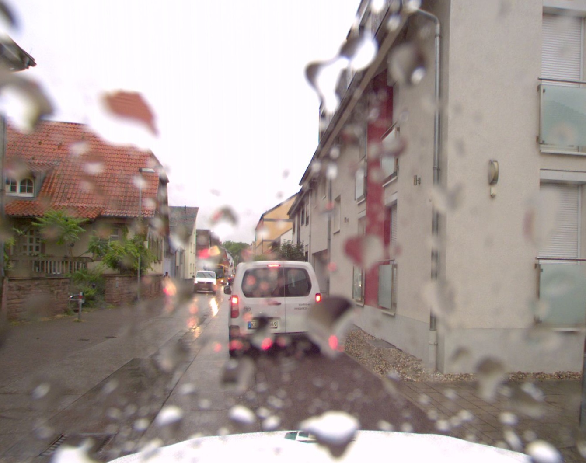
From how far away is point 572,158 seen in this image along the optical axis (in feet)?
22.6

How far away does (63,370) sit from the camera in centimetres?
662

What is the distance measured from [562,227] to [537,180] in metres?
0.91

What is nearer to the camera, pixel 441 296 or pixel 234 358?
pixel 441 296

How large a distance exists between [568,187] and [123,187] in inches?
834

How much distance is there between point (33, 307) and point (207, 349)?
324 inches

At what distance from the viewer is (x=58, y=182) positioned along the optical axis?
22569mm

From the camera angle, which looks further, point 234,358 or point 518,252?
point 234,358

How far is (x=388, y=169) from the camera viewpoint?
31.1 ft

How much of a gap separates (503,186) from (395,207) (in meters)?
2.92

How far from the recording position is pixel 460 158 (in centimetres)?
671

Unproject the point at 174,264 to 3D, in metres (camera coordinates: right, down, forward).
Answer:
(-12.13, 3.49, 44.60)

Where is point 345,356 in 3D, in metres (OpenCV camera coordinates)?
(0.97, 2.25, 7.49)

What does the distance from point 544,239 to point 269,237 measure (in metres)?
51.0

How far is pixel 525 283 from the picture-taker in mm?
6632

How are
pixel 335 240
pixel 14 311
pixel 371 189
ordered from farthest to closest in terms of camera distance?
pixel 335 240
pixel 14 311
pixel 371 189

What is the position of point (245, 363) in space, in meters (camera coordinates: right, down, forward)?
(-0.81, 2.33, 7.42)

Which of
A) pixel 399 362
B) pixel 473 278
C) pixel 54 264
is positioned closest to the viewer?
pixel 473 278

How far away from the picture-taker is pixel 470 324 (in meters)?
6.48

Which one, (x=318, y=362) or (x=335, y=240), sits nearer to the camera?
(x=318, y=362)

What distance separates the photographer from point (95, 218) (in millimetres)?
20960

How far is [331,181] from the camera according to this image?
675 inches

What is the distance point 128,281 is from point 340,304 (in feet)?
34.4
